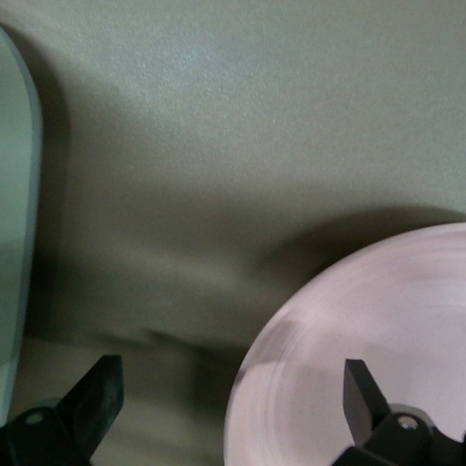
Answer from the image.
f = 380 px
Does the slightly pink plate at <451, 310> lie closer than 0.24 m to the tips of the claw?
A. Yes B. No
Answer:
A.
